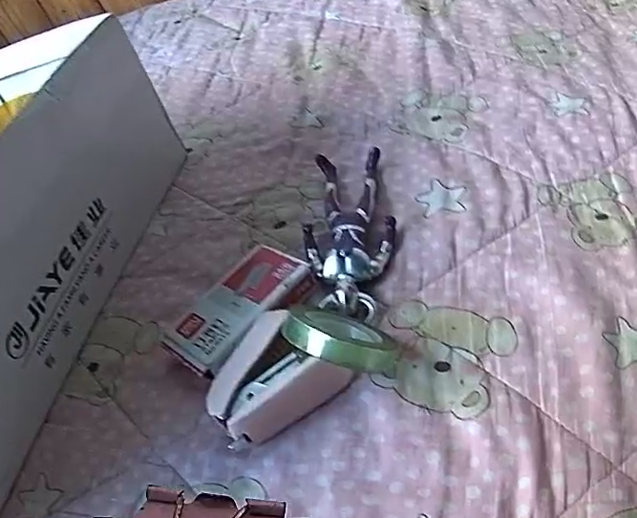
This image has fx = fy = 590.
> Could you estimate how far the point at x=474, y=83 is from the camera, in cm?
~39cm
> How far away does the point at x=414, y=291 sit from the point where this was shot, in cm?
~28cm
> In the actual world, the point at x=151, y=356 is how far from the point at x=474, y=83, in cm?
~28cm
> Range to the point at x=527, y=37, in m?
~0.42m
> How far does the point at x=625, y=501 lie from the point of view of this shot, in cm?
~18cm
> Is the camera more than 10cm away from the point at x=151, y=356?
Yes
